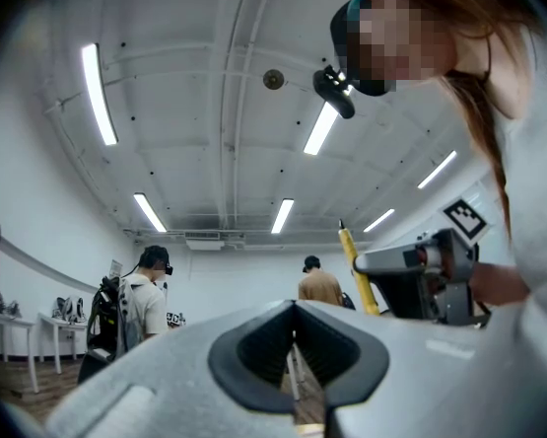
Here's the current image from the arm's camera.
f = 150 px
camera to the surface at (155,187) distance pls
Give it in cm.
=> Around 235.1 centimeters
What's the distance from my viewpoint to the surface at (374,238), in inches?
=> Around 172.4 inches
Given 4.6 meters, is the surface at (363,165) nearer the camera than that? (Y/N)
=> Y
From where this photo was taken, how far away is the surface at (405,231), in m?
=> Around 3.295 meters
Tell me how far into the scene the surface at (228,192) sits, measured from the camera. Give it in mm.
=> Around 2890 millimeters
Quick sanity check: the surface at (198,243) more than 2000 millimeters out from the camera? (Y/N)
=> Y
